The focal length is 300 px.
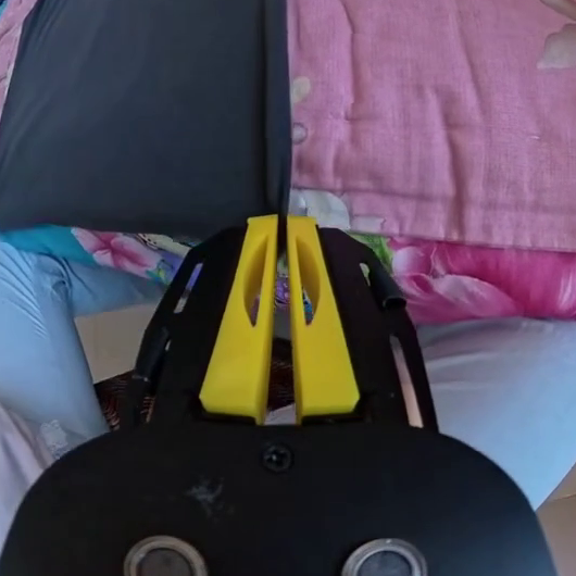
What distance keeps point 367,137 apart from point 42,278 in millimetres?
506

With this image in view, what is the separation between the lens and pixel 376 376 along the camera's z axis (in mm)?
70

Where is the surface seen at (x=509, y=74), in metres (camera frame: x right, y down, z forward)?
(0.135, -0.116, 0.120)

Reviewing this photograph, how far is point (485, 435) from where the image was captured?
15.9 centimetres

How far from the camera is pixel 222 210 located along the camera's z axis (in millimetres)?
203

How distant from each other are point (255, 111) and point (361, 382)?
17.4cm

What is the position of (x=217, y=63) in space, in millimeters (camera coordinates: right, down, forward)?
(-51, -158, 174)

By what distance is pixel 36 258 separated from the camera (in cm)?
39.7

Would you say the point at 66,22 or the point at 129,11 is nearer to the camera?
the point at 129,11

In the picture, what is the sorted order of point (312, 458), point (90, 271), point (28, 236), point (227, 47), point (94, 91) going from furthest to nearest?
point (90, 271)
point (28, 236)
point (94, 91)
point (227, 47)
point (312, 458)

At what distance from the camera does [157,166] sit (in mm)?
211

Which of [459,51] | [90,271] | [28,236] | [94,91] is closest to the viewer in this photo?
[459,51]

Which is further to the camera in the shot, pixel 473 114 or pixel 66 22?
pixel 66 22

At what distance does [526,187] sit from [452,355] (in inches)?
4.84

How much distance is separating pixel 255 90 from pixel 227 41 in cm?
5.3

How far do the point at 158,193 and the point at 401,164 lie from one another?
0.590ft

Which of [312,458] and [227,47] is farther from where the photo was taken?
[227,47]

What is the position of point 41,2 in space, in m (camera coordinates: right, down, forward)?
(-0.431, -0.454, 0.249)

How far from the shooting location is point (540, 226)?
0.467 ft

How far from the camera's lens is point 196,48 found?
0.581 feet

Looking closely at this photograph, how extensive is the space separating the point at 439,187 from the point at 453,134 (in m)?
0.032

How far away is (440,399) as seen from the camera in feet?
0.601

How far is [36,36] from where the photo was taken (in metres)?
0.260
